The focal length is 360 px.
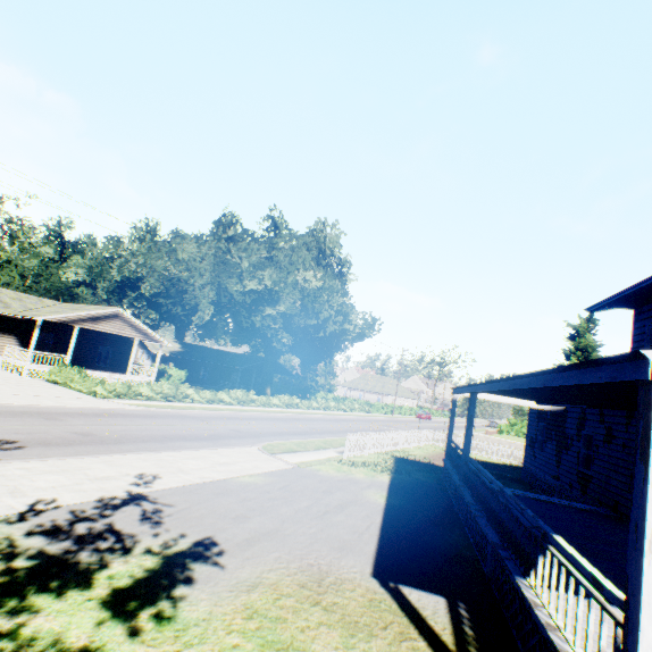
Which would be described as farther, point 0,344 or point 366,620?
point 0,344

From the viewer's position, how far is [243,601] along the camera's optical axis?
221 inches

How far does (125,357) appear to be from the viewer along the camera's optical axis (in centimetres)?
3798

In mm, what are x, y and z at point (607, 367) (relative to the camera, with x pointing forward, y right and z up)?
(4081, 3243, -485)

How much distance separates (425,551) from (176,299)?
57.5 metres

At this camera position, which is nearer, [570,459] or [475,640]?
[475,640]

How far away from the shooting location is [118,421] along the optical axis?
17.5m

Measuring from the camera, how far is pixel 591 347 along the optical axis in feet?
124

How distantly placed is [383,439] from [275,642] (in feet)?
58.5

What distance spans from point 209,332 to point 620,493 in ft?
212

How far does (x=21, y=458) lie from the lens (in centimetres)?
1025

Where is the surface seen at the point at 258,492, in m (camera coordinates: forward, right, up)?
(10.84, -2.02, -5.02)

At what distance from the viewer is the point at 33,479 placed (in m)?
8.81

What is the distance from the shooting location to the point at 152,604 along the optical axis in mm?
5210

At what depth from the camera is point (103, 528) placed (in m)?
7.17

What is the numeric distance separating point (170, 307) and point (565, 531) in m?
57.9

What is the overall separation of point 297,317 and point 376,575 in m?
32.0

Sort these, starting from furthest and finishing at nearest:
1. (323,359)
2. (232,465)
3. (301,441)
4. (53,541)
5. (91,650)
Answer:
(323,359)
(301,441)
(232,465)
(53,541)
(91,650)

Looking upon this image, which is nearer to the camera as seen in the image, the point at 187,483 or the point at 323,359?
the point at 187,483

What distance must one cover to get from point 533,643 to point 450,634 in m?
1.19

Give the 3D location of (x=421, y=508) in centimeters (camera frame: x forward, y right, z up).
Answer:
(1201, 326, -618)

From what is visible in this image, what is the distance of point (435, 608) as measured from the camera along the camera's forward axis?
20.5 feet

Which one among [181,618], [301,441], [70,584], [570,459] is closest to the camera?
[181,618]
